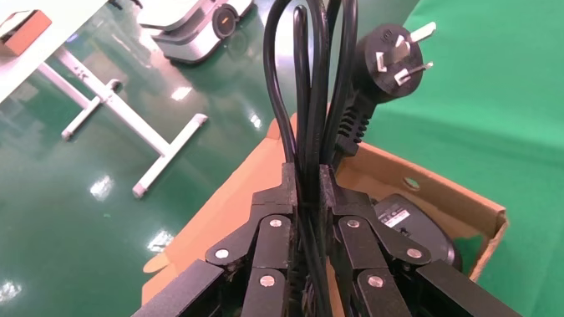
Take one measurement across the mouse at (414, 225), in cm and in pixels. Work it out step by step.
Actual size ≈ 7.7 cm
Opposite edges: (382, 201), (456, 257)
Apparent size = √((456 − 382)² + (257 − 201)²) = 93 px
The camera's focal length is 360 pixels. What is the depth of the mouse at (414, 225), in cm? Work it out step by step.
Distance = focal length × actual size ÷ apparent size = 360 × 7.7 ÷ 93 = 29.8 cm
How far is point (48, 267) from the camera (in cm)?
160.6
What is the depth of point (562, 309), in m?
0.277
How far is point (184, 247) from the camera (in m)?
0.527
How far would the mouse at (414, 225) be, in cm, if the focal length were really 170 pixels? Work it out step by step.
Distance = focal length × actual size ÷ apparent size = 170 × 7.7 ÷ 93 = 14.1 cm
